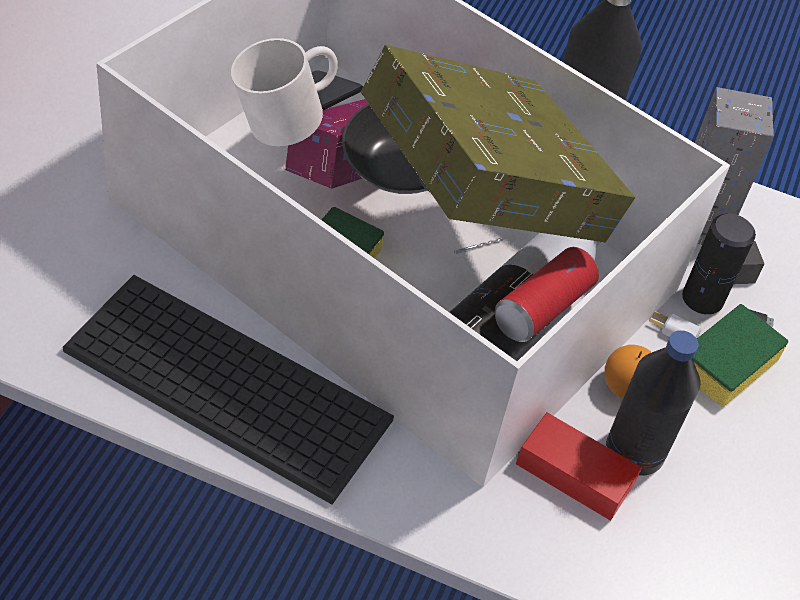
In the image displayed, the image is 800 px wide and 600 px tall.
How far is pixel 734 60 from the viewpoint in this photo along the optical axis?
11.144 ft

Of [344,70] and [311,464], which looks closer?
[311,464]

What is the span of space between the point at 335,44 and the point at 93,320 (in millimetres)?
555

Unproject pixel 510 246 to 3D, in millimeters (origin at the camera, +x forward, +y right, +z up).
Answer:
(1677, 139, 67)

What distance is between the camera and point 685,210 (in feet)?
4.762

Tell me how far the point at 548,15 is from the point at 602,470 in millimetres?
2200

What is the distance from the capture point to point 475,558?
1395mm

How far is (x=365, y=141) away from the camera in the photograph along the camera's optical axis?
1593 millimetres

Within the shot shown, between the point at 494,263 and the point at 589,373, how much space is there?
20.1 centimetres

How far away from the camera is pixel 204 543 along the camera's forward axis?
2.372 m

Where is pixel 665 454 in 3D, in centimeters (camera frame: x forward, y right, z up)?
(146.4, 29.2, -17.0)

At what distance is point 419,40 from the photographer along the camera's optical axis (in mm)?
1715

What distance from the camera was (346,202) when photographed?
1.695m

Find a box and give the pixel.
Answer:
(578, 466)

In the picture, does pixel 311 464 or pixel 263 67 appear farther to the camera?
pixel 263 67

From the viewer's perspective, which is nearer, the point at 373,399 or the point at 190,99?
the point at 373,399

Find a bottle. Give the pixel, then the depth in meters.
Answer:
[656, 403], 1.380 meters

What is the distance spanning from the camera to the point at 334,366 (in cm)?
151.8

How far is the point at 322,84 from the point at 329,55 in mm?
41
